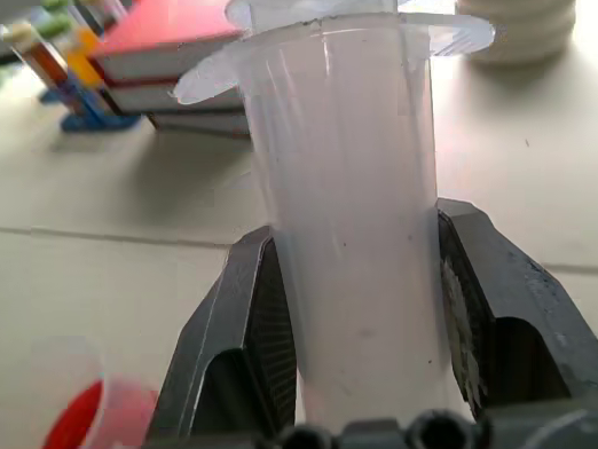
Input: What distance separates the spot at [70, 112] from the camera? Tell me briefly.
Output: Close to 55.8 centimeters.
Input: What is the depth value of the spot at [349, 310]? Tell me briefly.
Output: Estimated at 8.1 centimeters.
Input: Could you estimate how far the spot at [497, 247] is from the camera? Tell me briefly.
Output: It's about 7.1 centimeters away.
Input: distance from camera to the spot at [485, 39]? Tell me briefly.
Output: Depth: 8.5 centimeters.
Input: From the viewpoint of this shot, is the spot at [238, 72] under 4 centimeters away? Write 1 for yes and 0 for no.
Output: 0
